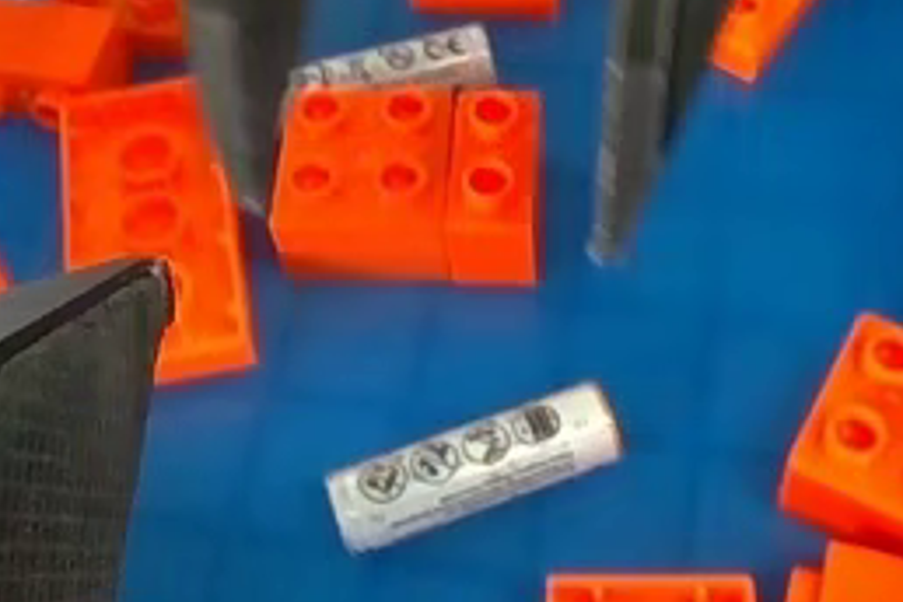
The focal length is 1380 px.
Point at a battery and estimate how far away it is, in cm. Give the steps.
Location: (428, 484)
Edges: (334, 517), (615, 418)
Apparent size = sqrt((615 - 334)**2 + (517 - 418)**2) = 298 px
Actual size ~ 4.4 cm
Distance from the camera = focal length * actual size / apparent size = 1380 * 4.4 / 298 = 20.4 cm
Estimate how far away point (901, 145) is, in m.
0.245
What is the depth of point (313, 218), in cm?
22.8
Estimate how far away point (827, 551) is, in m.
0.191
